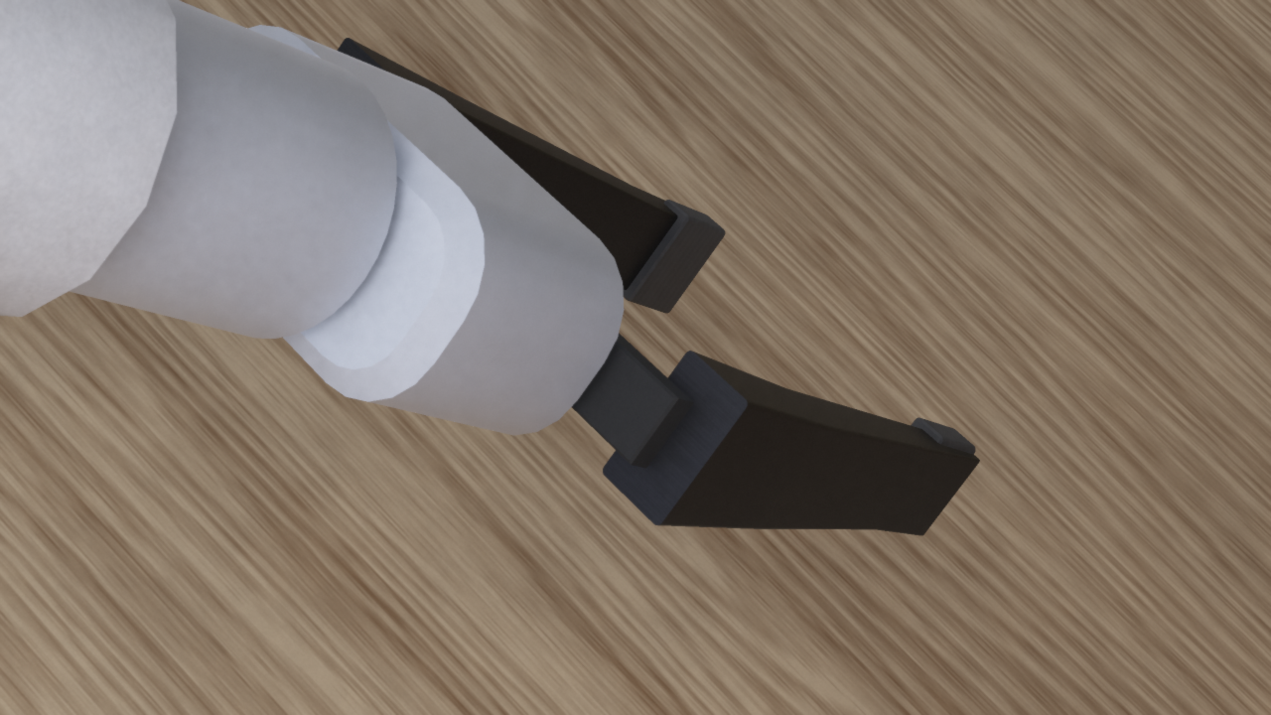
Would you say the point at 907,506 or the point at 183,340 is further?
the point at 183,340

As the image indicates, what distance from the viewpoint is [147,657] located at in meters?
0.569

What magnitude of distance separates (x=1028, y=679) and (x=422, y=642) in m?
0.159

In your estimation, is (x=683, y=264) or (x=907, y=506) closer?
(x=907, y=506)

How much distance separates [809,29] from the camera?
2.415 ft

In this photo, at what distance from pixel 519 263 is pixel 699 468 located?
5.0cm

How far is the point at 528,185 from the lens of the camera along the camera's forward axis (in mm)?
413

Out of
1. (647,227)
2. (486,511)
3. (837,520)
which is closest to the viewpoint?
(837,520)

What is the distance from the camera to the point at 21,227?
1.028 feet

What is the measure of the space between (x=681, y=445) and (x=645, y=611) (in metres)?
0.210

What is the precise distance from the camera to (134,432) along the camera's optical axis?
23.61 inches

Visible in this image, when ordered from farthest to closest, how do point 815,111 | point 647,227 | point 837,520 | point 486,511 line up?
point 815,111 → point 486,511 → point 647,227 → point 837,520

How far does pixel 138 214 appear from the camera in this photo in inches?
12.79

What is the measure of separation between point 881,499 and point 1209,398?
0.821 ft

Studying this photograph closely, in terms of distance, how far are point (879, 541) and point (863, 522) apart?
0.163 meters

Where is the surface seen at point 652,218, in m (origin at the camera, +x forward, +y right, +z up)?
(0.531, 0.004, 0.030)

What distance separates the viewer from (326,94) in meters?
0.366

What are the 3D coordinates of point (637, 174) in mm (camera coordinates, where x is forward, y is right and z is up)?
(687, 1, 52)

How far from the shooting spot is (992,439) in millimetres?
671

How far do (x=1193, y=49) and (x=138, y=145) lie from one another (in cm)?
52.2

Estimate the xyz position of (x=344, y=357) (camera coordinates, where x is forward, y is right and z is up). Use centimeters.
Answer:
(37.9, -4.5, 0.0)

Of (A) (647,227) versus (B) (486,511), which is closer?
(A) (647,227)

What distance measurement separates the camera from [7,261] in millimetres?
317
